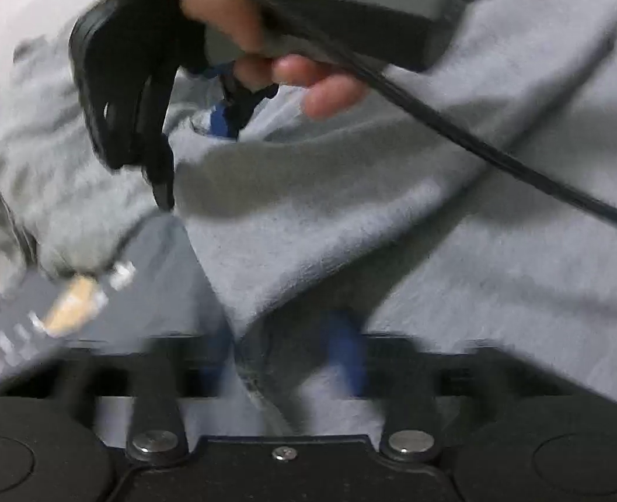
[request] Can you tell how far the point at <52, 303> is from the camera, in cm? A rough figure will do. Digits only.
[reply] 33
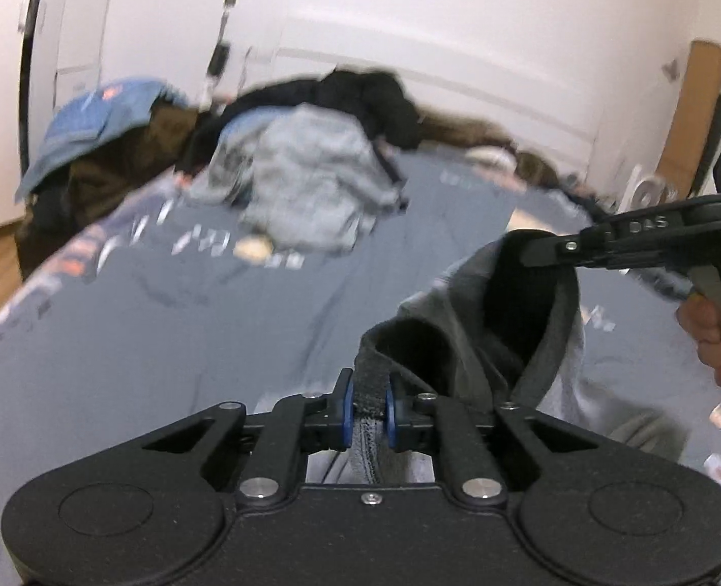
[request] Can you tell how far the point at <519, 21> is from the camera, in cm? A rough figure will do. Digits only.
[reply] 142
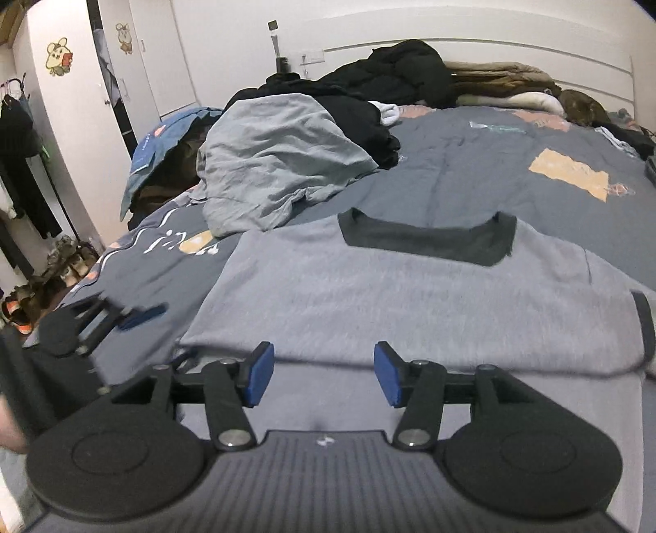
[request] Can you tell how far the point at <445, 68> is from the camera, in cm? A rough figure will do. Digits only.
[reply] 92
